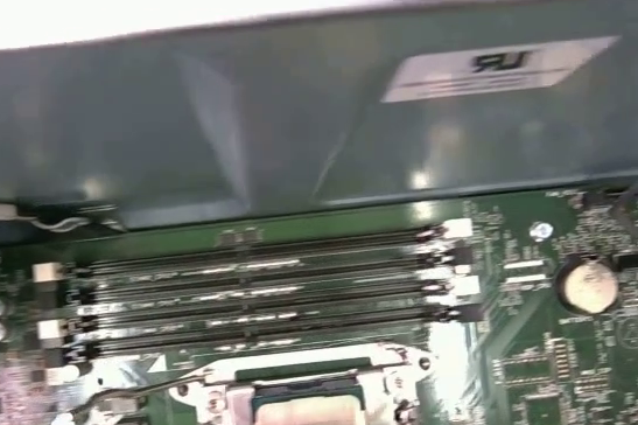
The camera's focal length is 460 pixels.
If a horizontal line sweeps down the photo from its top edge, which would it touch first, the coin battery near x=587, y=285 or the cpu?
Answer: the coin battery
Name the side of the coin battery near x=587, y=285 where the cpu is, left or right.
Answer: left
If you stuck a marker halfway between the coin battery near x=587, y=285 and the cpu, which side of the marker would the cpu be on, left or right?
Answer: left
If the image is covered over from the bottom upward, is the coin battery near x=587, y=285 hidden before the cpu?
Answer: no
